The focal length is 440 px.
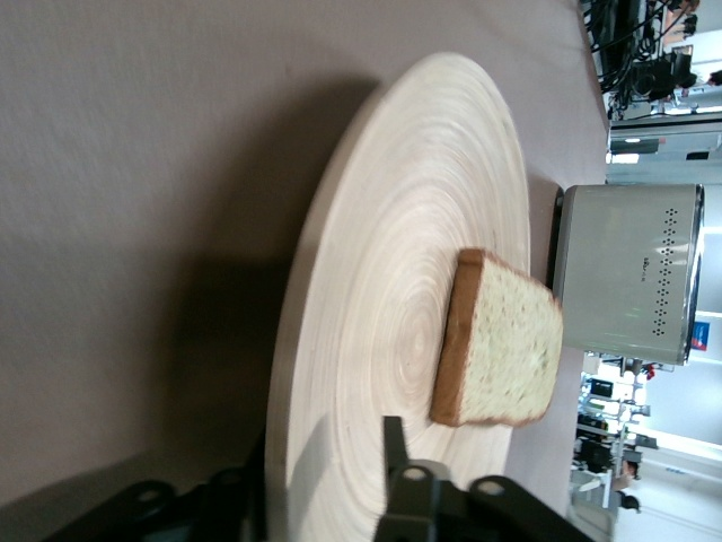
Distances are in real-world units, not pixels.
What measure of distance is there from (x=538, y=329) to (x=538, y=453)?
0.442 meters

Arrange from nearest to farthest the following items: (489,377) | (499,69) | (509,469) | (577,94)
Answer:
(489,377) → (499,69) → (509,469) → (577,94)

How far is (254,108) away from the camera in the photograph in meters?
0.154

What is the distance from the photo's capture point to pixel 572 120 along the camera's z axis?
696mm

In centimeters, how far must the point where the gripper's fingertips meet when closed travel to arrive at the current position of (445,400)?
12.3

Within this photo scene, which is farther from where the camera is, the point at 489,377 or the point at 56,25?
the point at 489,377

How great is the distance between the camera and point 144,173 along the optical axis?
0.123 meters

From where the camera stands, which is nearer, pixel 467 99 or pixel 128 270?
pixel 128 270

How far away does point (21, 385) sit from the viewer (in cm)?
10.3

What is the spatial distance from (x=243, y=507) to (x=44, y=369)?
59mm

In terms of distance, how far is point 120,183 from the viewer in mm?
118

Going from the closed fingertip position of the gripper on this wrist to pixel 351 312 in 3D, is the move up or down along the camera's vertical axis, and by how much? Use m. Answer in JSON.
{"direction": "up", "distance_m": 0.049}

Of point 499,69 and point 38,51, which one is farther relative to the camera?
point 499,69

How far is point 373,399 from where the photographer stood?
0.192m

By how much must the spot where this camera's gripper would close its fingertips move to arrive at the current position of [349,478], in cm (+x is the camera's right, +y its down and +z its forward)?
(0.4, 1.7, 0.6)

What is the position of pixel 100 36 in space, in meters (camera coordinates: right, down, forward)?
(-0.067, -0.061, 0.111)

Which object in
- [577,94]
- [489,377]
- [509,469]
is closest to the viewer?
[489,377]

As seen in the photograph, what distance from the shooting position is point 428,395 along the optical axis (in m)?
0.266

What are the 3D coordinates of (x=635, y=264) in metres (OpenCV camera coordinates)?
(0.364, -0.015, 0.582)

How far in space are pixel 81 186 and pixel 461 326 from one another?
217 mm

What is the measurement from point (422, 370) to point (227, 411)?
125 mm

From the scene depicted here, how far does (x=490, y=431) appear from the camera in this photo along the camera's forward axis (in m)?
0.348

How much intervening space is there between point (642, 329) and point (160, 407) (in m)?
0.631

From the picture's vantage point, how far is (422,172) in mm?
224

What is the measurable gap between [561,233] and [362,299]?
0.538 m

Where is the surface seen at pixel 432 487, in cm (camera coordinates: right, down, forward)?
(1.8, 5.5, 11.3)

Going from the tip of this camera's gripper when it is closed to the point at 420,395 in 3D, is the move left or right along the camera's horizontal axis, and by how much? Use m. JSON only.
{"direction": "right", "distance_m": 0.042}
